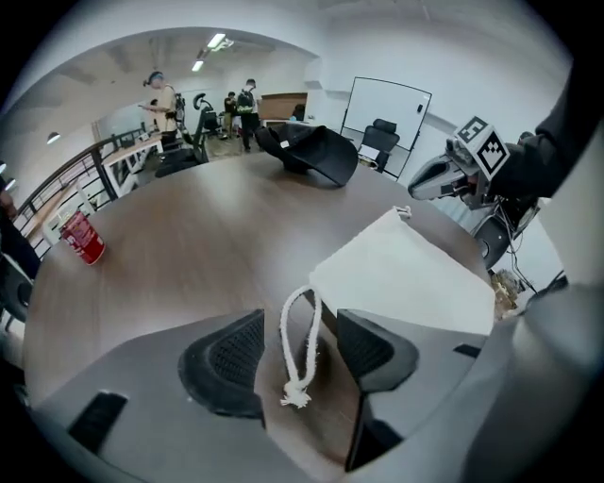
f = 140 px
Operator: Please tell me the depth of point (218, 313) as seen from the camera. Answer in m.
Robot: 0.116 metres
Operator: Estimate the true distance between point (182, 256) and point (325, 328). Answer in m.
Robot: 0.187 metres
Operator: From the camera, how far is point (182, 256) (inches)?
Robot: 5.9 inches
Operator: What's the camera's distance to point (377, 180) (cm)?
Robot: 44.2 centimetres
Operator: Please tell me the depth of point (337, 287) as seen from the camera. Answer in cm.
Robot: 15.1 centimetres
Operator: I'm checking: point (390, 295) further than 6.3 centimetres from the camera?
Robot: yep
